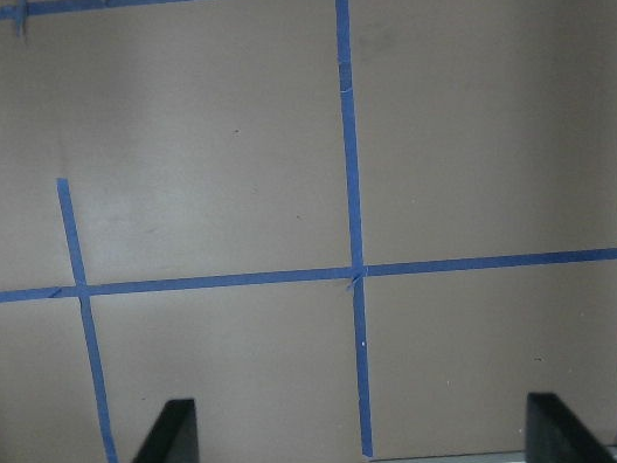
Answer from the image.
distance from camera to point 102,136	17.9 inches.
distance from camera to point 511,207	18.0 inches.
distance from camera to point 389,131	17.5 inches.
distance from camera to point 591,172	17.6 inches.
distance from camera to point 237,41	16.9 inches.
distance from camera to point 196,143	17.8 inches.
